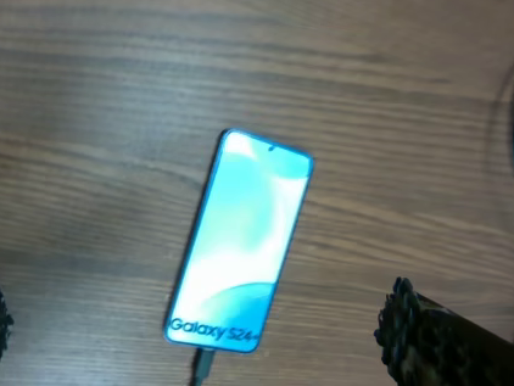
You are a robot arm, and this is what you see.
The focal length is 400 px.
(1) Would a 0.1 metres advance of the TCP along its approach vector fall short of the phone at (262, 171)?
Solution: Yes.
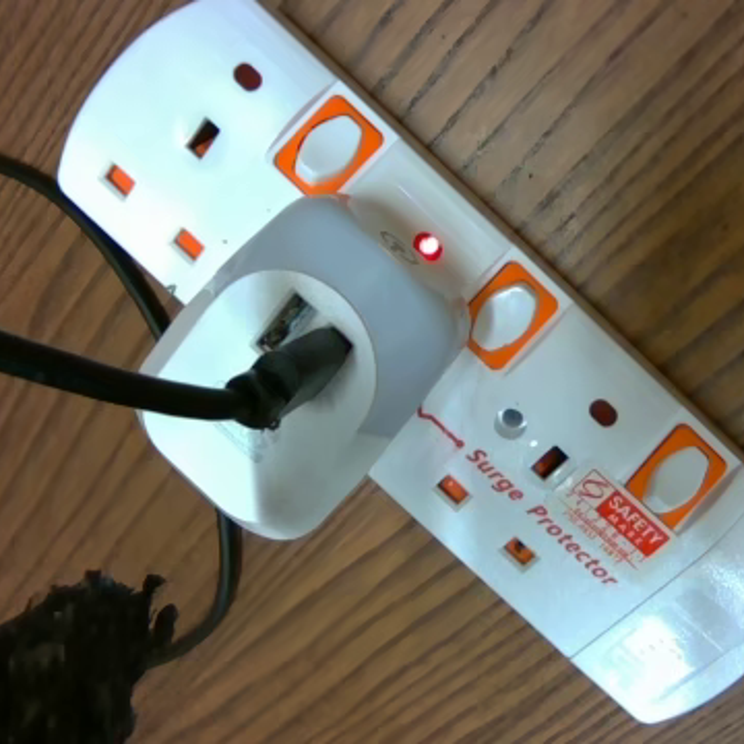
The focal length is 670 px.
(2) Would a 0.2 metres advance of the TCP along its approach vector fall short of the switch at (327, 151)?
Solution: No.
